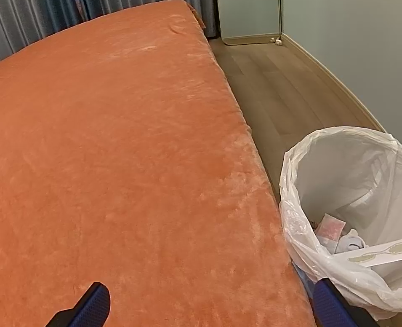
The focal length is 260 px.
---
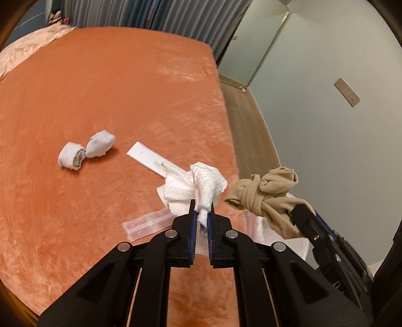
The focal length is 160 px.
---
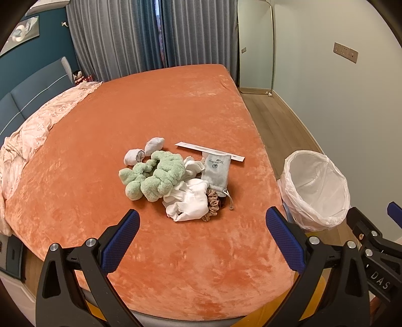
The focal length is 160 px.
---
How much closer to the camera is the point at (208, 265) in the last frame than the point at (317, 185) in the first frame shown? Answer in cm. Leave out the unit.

11.7

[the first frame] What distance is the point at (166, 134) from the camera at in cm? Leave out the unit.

39.6

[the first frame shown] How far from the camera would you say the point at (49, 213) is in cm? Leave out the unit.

32.1

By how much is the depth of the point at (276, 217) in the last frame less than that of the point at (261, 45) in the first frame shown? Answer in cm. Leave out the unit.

176.3

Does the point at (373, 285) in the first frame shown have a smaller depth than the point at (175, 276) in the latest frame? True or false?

True.

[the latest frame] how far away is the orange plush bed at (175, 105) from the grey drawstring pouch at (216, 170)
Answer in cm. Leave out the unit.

51.3

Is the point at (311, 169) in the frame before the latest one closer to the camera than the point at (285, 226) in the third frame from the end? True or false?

False.

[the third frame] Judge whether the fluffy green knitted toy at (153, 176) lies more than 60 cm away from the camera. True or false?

False.

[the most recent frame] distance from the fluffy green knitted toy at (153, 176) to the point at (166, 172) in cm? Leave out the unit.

2.9

